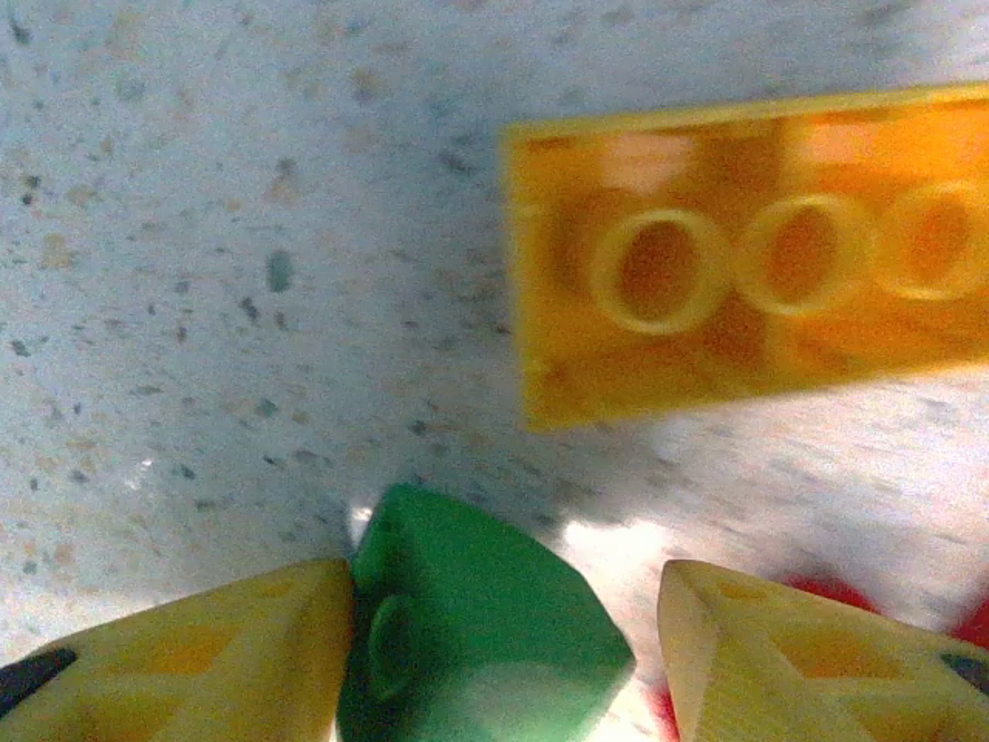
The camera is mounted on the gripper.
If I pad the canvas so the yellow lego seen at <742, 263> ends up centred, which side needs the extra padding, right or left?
right
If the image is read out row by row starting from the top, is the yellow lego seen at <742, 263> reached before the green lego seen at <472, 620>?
yes
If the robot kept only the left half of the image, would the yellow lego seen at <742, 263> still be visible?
no
